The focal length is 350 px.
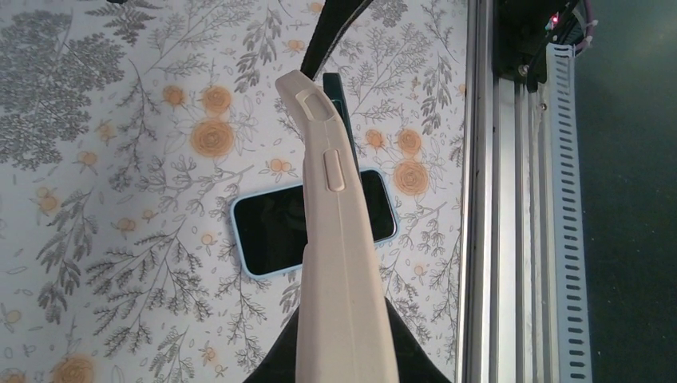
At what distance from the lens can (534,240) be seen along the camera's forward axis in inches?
14.86

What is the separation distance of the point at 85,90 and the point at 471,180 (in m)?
0.392

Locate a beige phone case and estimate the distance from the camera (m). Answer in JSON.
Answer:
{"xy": [334, 238], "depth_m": 0.074}

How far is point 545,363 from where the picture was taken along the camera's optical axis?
13.63 inches

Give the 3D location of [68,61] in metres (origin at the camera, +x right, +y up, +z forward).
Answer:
(-0.250, 0.119, 0.314)

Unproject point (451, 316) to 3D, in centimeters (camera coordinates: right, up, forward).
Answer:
(11.0, -12.4, 34.0)

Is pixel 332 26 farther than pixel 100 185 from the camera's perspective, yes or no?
No

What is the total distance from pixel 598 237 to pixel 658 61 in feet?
0.992

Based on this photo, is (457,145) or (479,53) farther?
(479,53)

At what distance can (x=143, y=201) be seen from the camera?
0.988ft

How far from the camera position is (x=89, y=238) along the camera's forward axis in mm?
285

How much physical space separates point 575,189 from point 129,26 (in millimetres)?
515

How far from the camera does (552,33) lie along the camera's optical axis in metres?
0.450

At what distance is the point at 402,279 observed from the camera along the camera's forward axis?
338mm

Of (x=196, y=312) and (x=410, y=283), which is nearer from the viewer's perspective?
(x=196, y=312)

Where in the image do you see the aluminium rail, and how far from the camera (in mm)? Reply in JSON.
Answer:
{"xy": [488, 199], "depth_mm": 379}

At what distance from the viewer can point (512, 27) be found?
434 millimetres

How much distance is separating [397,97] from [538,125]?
178 millimetres

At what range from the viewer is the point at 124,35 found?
0.332 meters
